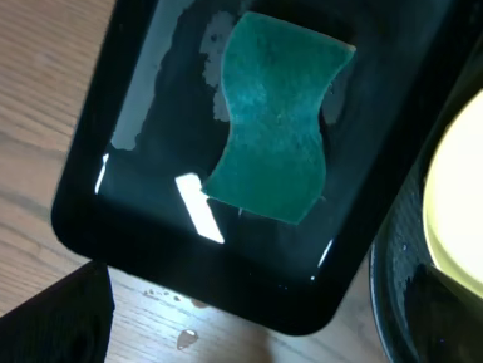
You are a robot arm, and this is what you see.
<question>Quick question: up or down in the image to get the gripper away from the green sponge?</question>
<answer>Down.</answer>
<question>Relative to the gripper, is the green sponge positioned on the left or the right in this image?</question>
<answer>Right.</answer>
